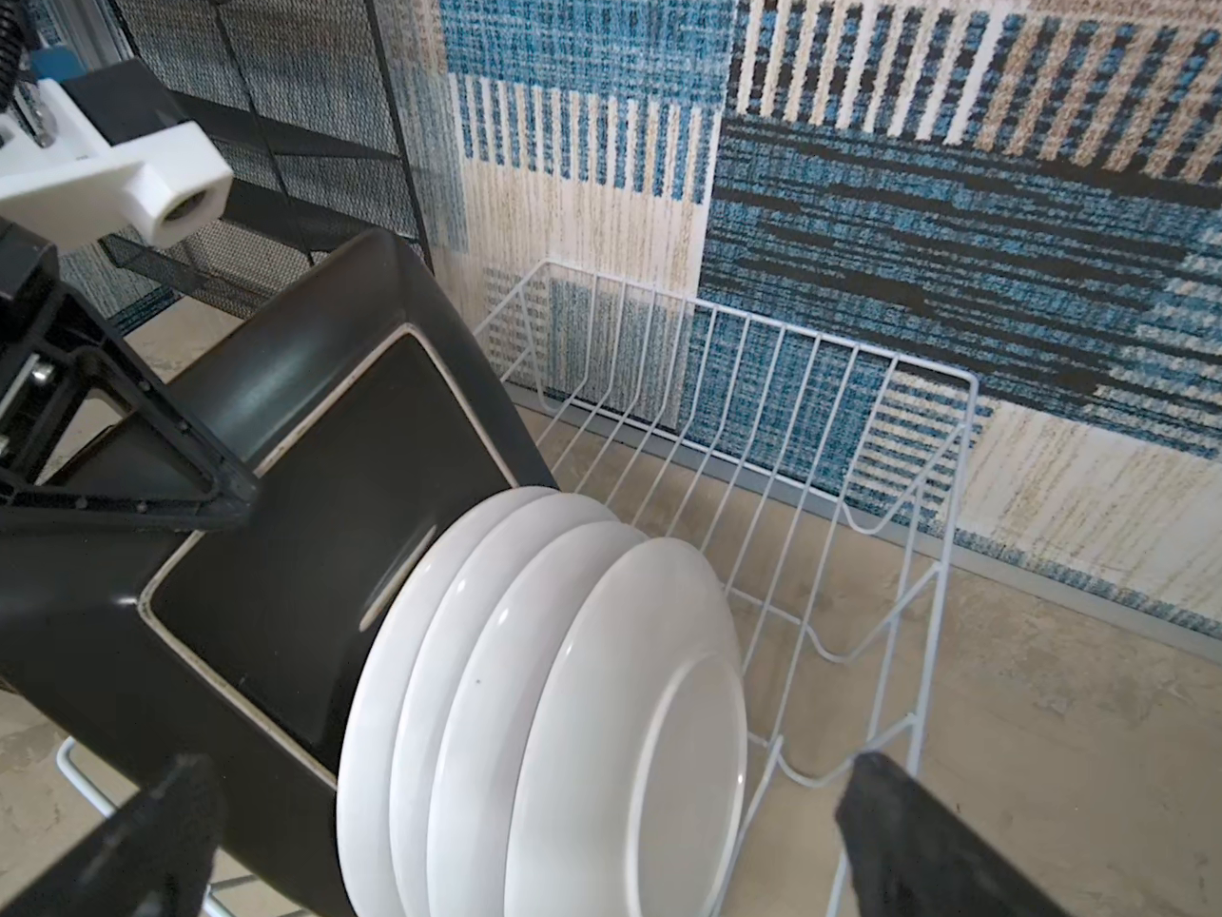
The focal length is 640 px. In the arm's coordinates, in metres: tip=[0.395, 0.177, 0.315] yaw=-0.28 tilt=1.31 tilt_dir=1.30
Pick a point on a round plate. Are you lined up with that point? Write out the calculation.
Round plate: at (633, 755)
Going straight down, the gripper lands: below the image
Gap right in the image ≈ 0.034 m
Gap up in the image ≈ 0.067 m
Image right, in the arm's axes = (cos(yaw), sin(yaw)) = (cos(-0.28), sin(-0.28)) = (0.961, -0.276)
Image up, in the arm's axes = (-sin(yaw), cos(yaw)) = (0.276, 0.961)
Move = gap right * image right + gap up * image up = 0.034 * (0.961, -0.276) + 0.067 * (0.276, 0.961) = (0.051, 0.055) m
Goal = tip + move = (0.395, 0.177) + (0.051, 0.055) = (0.446, 0.232) m
Distance to move = sqrt(0.051^2 + 0.055^2) = 0.075 m
Lined up (within 0.02 m)? 0.075 >= 0.02, so no
